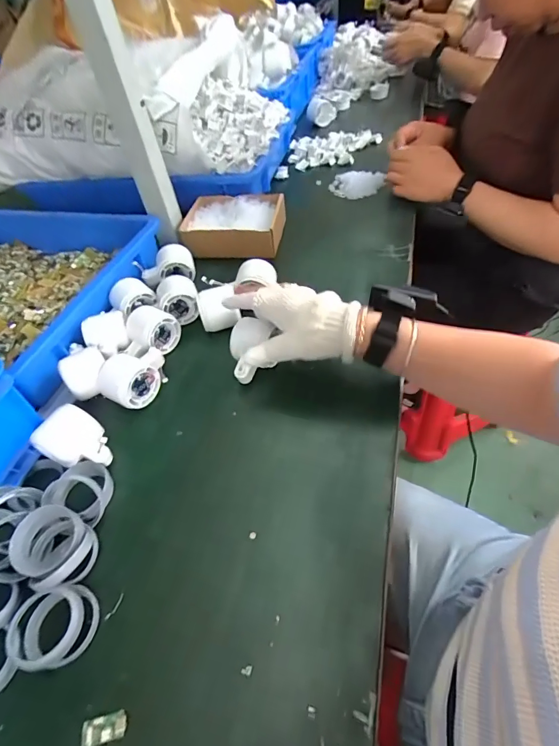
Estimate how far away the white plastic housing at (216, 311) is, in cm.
56.1
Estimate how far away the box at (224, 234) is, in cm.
71.3
